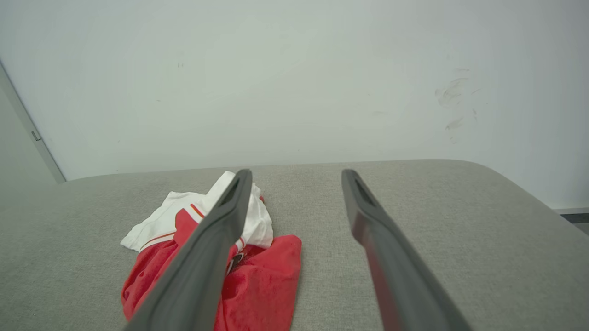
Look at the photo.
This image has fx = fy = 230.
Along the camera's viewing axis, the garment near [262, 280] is 20.2 centimeters out.
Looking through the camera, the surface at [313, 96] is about 62.7 centimeters away.
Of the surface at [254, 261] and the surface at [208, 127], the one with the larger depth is the surface at [208, 127].
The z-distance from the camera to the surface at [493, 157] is 64.2 centimeters.
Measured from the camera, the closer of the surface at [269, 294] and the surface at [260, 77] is the surface at [269, 294].
